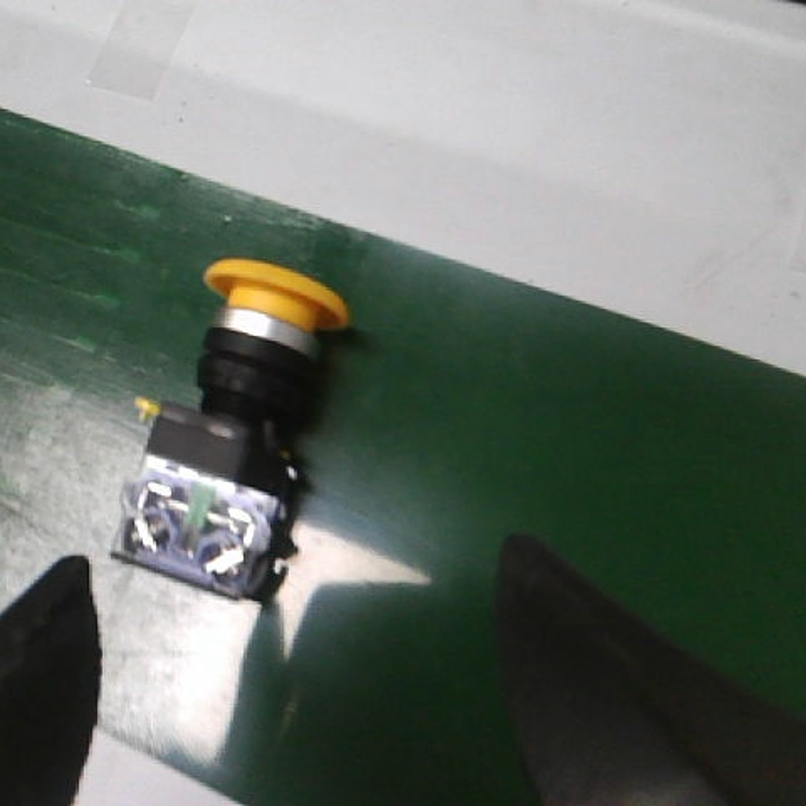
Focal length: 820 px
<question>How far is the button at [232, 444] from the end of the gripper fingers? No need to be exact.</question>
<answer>Approximately 3 inches.</answer>
